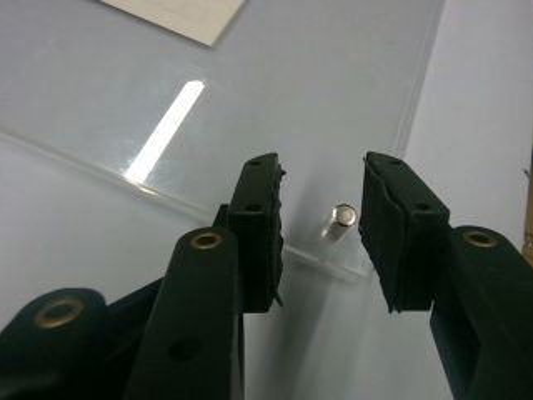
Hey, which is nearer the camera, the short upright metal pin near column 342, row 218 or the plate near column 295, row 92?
the short upright metal pin
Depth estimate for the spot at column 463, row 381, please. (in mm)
64 millimeters
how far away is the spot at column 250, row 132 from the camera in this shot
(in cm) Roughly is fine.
14 centimeters
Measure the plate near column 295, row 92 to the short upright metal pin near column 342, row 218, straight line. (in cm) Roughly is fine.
6 centimeters
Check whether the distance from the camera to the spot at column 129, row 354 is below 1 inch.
no
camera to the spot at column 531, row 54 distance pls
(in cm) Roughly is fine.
18 centimeters
